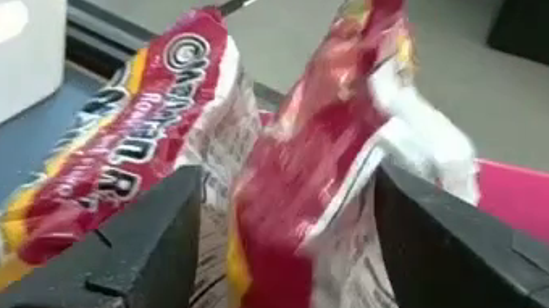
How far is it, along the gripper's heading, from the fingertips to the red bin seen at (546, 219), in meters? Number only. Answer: 0.066
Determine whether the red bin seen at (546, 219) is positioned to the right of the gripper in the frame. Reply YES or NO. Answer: YES
